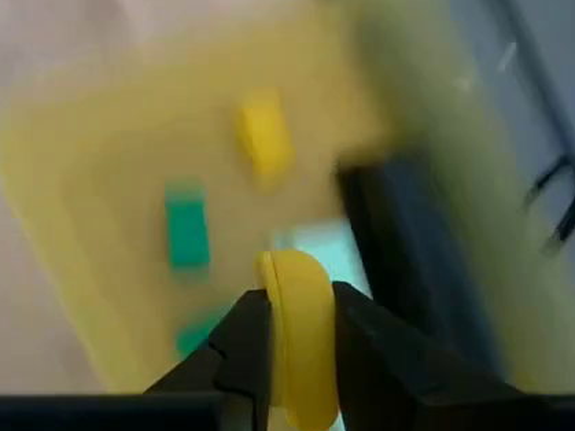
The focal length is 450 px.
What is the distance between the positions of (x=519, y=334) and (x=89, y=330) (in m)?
0.213

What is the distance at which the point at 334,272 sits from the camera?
209 millimetres

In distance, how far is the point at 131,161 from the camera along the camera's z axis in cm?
22.3

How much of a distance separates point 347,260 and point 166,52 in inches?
5.78

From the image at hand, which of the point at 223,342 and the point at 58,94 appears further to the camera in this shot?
the point at 58,94

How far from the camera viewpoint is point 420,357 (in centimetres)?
6.9

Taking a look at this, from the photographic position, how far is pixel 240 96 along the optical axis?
9.83 inches

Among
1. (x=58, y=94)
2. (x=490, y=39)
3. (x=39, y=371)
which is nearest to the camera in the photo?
(x=39, y=371)

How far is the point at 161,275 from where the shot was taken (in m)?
0.218

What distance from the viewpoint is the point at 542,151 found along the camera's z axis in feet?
1.067

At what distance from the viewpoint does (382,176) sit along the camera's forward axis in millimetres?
228

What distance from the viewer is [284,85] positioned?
259mm

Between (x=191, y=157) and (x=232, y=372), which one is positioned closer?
(x=232, y=372)

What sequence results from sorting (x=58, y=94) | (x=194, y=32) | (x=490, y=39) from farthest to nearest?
(x=490, y=39) → (x=194, y=32) → (x=58, y=94)

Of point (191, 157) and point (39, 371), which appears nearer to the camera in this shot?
point (39, 371)

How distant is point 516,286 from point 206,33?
211mm

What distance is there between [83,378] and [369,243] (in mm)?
153

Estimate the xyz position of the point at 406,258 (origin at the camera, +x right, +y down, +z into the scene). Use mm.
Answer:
(56, 21, 215)

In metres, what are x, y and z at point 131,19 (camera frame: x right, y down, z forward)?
(-0.085, -0.105, 0.235)

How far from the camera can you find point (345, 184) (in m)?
0.248

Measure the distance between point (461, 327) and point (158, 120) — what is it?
0.182 metres

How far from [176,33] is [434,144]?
151mm

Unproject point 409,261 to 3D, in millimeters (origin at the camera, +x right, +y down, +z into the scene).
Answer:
(57, 22, 214)
